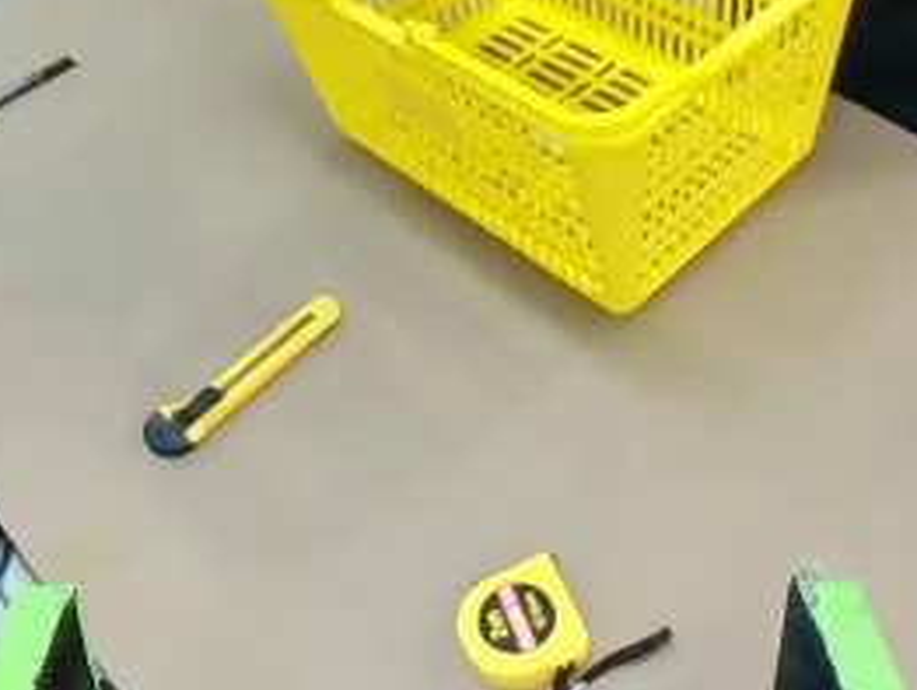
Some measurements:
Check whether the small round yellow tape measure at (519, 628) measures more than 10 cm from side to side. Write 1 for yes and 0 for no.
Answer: 0
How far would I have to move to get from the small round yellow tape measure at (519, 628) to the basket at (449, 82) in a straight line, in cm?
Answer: approx. 28.4 cm
